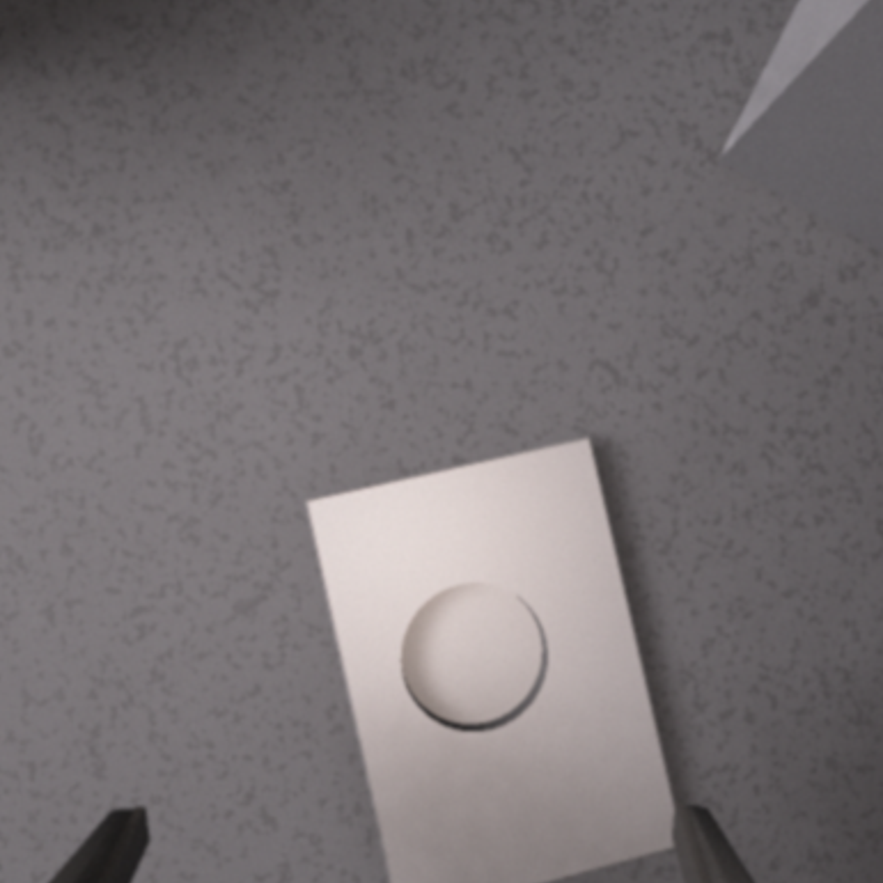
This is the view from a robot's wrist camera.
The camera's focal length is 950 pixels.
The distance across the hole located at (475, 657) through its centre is 23 mm.
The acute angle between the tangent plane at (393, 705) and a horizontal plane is 0°.
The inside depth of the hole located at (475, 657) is 6 mm.
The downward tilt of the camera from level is 84°.
